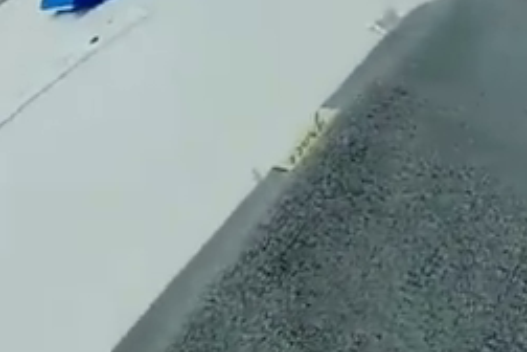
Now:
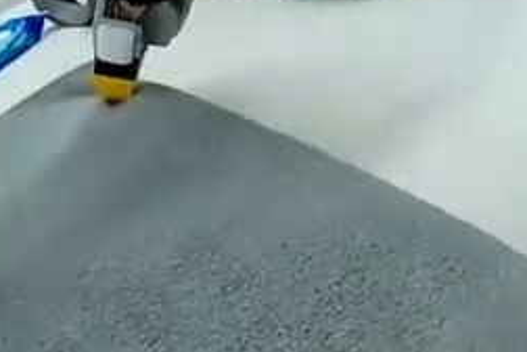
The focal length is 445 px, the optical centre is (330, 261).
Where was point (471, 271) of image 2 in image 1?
out of view
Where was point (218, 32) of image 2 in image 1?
out of view
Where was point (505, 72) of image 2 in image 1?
out of view
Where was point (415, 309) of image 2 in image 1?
out of view
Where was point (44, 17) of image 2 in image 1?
out of view
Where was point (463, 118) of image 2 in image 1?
out of view
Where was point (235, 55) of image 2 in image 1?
out of view
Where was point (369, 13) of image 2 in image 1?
out of view
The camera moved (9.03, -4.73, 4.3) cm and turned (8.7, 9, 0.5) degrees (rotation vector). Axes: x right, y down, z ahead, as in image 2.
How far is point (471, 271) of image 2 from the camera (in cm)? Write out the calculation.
In image 1: out of view, so can't triangulate
Depth ≈ 14.9 cm
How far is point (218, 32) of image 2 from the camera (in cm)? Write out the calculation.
In image 1: out of view, so can't triangulate
Depth ≈ 35.3 cm
